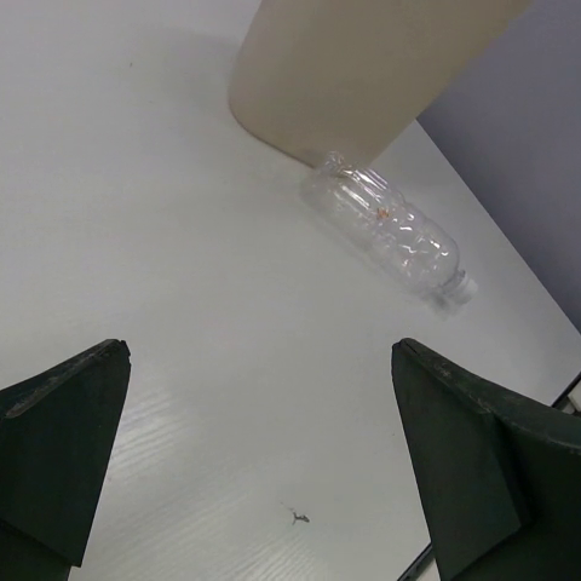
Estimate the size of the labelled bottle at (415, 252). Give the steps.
Actual span ~ 20.6 cm
Endpoints: (318, 167), (469, 300)
Apparent span = sqrt((469 - 318)**2 + (300 - 167)**2) = 201 px
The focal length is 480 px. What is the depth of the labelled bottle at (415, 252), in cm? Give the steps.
Distance from the camera = focal length * actual span / apparent span = 480 * 20.6 / 201 = 49.2 cm
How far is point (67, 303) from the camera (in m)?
0.304
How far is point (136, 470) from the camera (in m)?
0.272
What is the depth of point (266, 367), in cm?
35.7
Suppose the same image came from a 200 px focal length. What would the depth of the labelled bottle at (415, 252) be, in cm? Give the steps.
Distance from the camera = focal length * actual span / apparent span = 200 * 20.6 / 201 = 20.5 cm
